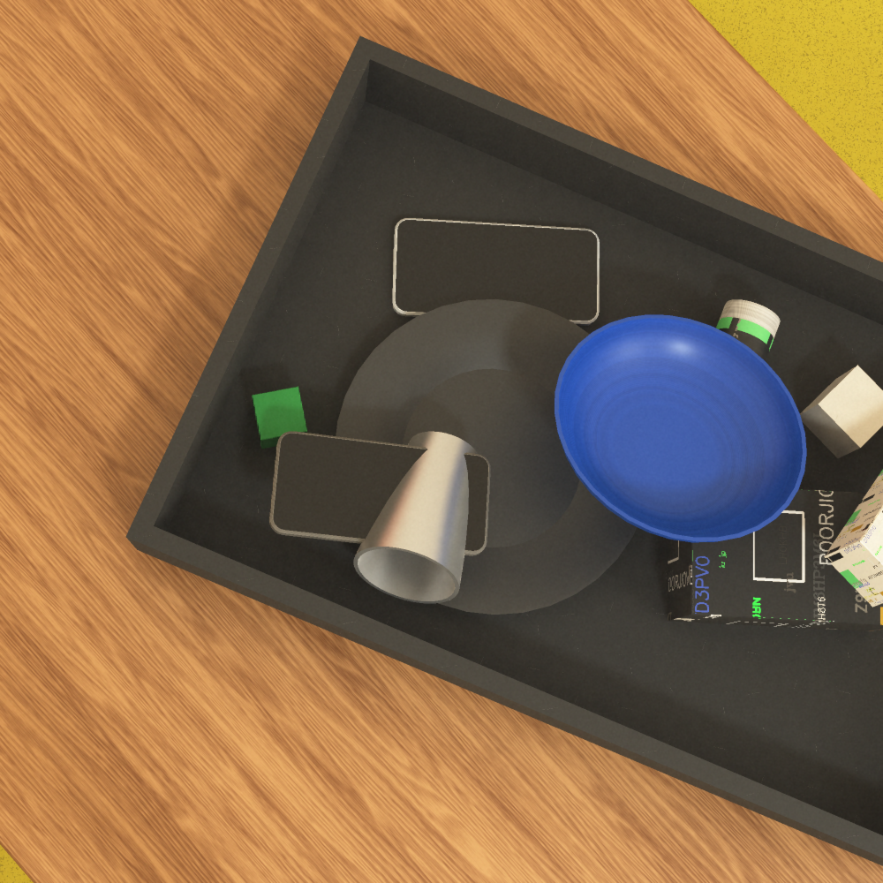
The phone seen at (355, 486) appears at a camera distance of 99cm.
The block seen at (278, 414) is at a depth of 103cm.
The straight-line distance between the phone seen at (355, 486) and the spot at (392, 570) is 7cm.
